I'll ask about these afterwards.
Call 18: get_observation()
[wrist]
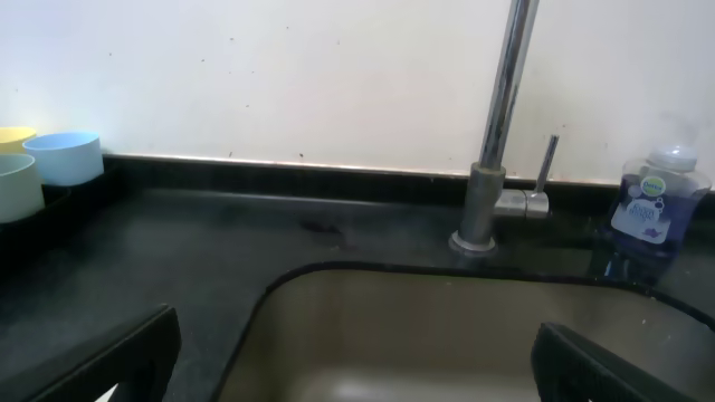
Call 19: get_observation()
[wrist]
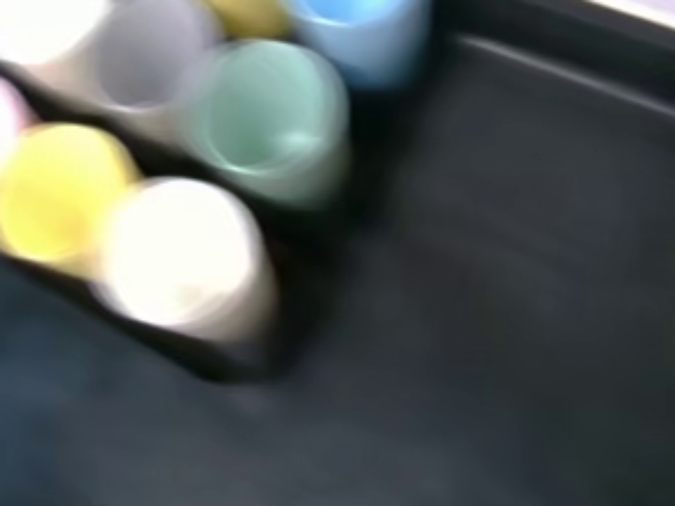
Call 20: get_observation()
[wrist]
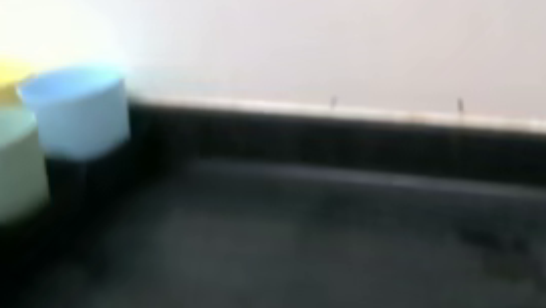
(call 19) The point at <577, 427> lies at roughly 39.4 centimetres from the camera.
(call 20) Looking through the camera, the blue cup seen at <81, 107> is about 50.7 centimetres away.
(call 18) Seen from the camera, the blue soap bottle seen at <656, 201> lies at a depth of 41.9 centimetres.
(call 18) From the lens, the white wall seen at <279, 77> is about 46.0 centimetres away.
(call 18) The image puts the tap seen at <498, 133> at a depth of 37.2 centimetres.
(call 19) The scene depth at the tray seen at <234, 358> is 41.7 centimetres.
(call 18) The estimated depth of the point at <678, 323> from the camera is 36.2 centimetres.
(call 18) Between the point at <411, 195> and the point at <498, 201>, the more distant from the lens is the point at <411, 195>.
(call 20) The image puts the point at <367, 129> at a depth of 50.2 centimetres.
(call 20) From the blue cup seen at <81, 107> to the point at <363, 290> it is 24.8 centimetres.
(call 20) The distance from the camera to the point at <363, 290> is 39.6 centimetres.
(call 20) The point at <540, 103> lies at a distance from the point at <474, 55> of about 6.0 centimetres.
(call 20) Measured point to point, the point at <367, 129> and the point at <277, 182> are 8.5 centimetres apart.
